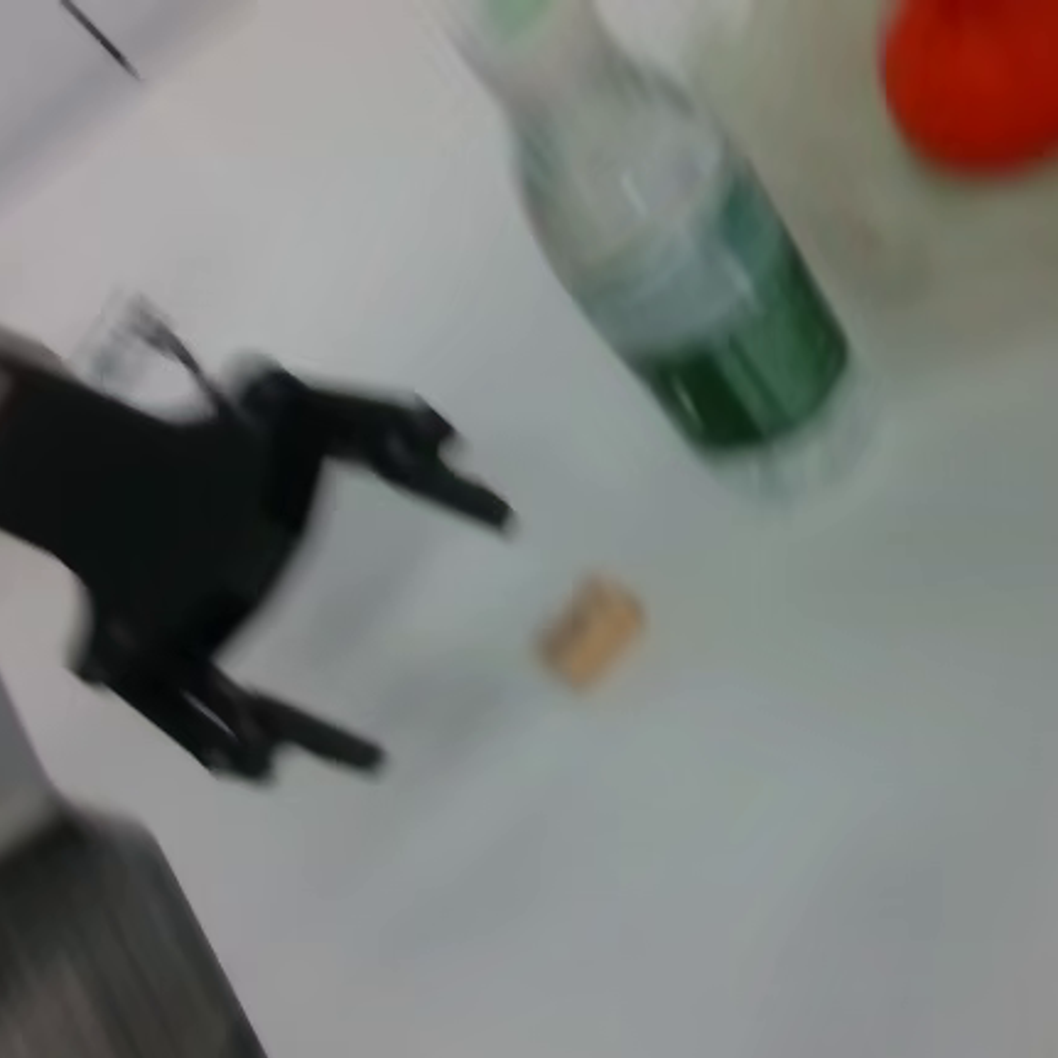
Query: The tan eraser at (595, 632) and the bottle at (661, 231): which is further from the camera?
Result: tan eraser
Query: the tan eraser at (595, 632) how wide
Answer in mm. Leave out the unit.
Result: 21
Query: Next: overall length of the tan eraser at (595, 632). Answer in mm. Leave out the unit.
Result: 33
